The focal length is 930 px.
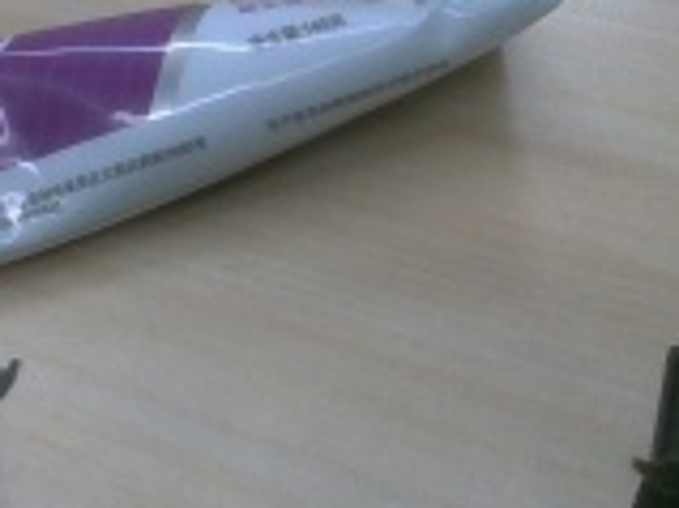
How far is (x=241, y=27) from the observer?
157 millimetres

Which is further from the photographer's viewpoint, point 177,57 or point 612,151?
point 612,151

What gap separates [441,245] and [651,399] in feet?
0.141

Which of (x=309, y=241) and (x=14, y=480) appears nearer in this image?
(x=14, y=480)

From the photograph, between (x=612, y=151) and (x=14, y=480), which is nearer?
(x=14, y=480)

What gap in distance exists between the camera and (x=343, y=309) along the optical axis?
0.526ft

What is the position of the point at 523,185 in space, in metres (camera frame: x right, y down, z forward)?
(0.033, -0.012, 0.176)

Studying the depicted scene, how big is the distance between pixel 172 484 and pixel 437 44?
8.4 cm

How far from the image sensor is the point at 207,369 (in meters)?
0.153

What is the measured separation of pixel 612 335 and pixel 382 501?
48 mm

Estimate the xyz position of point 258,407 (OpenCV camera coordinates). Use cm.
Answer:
(-1.3, 2.5, 14.9)

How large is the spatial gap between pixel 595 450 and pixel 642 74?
83 millimetres

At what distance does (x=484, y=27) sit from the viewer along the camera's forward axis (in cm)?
16.0

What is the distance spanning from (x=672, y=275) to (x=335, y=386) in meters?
0.060

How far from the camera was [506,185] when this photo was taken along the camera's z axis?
0.577 feet

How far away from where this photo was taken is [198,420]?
0.484 ft

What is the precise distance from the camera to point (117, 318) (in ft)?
0.522

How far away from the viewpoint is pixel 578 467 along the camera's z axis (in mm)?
143

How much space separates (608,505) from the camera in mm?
139

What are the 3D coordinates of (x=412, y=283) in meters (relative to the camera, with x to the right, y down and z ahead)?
(0.012, 0.005, 0.163)

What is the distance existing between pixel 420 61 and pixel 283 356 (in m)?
0.054
